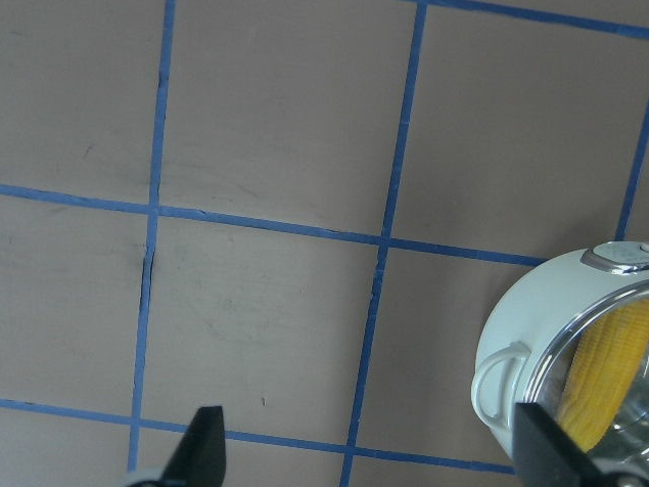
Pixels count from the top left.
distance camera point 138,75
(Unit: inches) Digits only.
18.4
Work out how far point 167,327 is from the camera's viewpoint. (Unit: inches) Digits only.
20.0
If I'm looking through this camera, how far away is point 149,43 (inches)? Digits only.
18.2
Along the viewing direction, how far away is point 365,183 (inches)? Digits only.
18.9
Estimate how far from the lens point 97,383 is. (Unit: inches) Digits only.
20.4
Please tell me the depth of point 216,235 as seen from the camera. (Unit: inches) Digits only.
19.3
